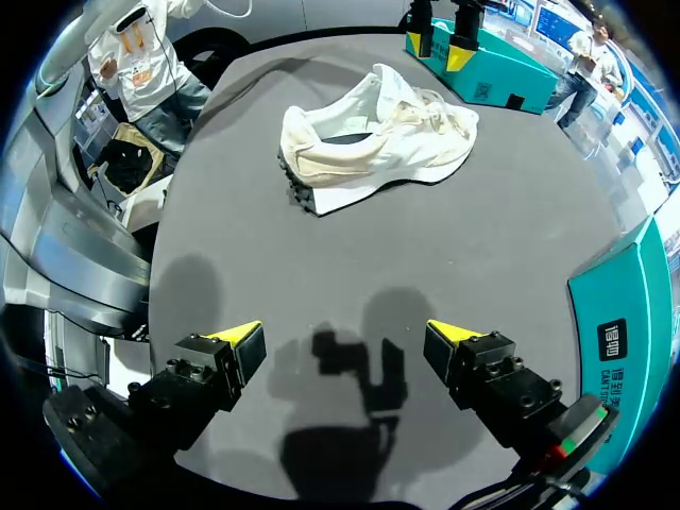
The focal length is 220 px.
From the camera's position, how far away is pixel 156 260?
0.854 feet

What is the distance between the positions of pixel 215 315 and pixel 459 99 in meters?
0.586

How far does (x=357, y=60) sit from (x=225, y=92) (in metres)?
0.375

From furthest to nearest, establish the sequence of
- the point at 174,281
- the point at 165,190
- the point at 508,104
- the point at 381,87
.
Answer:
the point at 165,190, the point at 508,104, the point at 174,281, the point at 381,87

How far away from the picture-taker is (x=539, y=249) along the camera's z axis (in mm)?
229

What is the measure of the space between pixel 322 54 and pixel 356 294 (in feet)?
2.285

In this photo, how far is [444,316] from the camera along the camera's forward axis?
211 millimetres

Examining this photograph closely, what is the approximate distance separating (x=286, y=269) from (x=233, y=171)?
195mm

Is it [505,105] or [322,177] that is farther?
[505,105]

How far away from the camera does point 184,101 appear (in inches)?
27.01

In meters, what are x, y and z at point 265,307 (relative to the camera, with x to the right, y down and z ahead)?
(-0.087, 0.068, 0.228)

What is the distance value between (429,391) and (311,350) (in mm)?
129

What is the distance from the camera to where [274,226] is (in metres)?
0.267

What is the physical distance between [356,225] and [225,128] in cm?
35.5

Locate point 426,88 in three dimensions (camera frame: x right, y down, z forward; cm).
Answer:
(18.0, -34.5, 38.7)

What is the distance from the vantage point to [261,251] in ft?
0.835

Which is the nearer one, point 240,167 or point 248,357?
point 248,357

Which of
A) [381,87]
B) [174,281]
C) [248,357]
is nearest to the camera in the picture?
[248,357]

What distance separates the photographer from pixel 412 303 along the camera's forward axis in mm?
220

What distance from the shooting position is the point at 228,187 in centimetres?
30.1

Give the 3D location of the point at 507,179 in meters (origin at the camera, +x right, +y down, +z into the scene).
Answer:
(0.256, -0.104, 0.277)

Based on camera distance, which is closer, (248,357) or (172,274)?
(248,357)

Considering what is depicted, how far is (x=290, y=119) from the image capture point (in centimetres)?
18.0
